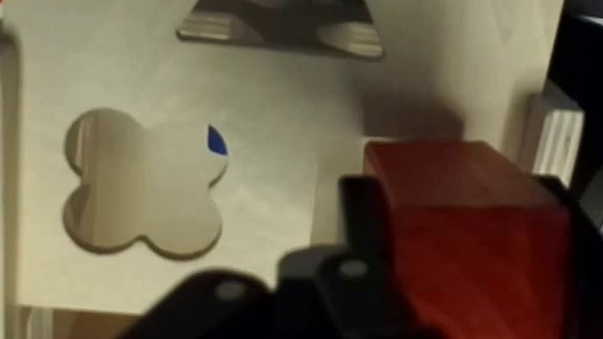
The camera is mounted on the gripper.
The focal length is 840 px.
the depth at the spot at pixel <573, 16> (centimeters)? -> approx. 31.3 centimeters
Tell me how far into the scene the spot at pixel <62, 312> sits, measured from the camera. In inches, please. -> approx. 9.8 inches
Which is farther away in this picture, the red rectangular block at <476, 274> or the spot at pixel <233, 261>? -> the spot at pixel <233, 261>
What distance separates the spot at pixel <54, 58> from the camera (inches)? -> approx. 7.1 inches
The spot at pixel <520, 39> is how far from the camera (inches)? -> approx. 7.5 inches
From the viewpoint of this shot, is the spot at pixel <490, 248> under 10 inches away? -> yes
